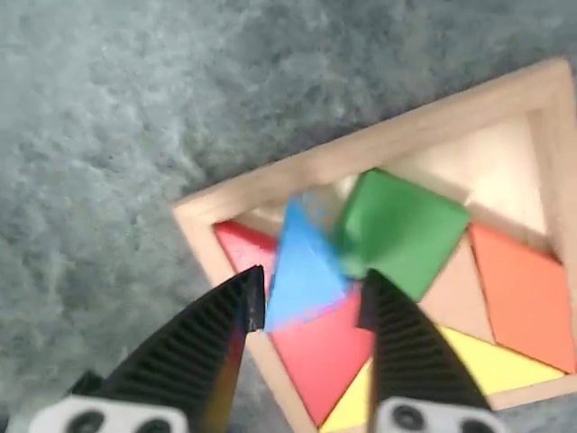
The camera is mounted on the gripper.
Range to the spot at x=232, y=32? -> 12 cm
The tray at x=361, y=149 from the light blue triangle at x=297, y=261, distance? -> 4 cm
Could you tell me how far apart the spot at x=232, y=32 and the spot at x=508, y=145 really are? -> 9 cm
Need the closer of the spot at x=213, y=79 and the spot at x=224, y=411 to the camera. -> The spot at x=224, y=411
Looking at this photo, what's the depth of the tray at x=361, y=149? -> 12 cm
Could you figure out which of the spot at x=8, y=345 and the spot at x=432, y=61 is farther away? -> The spot at x=8, y=345
